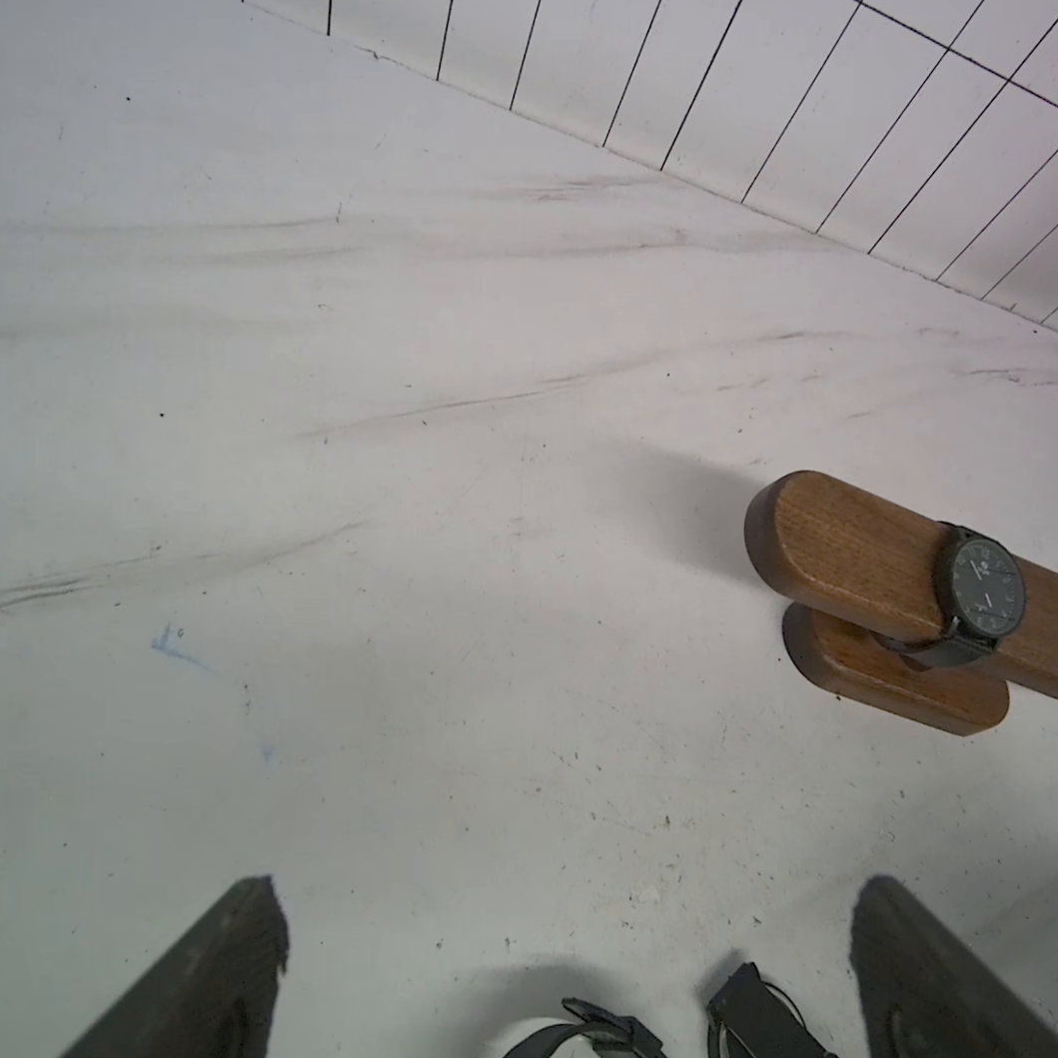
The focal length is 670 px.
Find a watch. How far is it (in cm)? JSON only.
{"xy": [974, 570], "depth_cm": 27.4}
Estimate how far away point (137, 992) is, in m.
0.072
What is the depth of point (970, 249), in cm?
58.8
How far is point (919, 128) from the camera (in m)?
0.508
